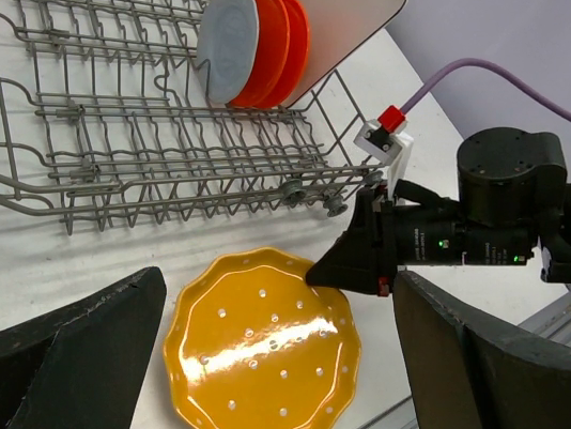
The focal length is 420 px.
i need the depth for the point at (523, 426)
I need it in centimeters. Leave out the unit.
6.4
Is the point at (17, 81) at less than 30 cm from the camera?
No
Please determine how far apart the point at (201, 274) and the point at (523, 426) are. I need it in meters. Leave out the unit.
0.405
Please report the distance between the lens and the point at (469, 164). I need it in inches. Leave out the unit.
11.9
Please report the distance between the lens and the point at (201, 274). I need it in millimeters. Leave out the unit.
447
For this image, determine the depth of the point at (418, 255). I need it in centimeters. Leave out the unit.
36.5
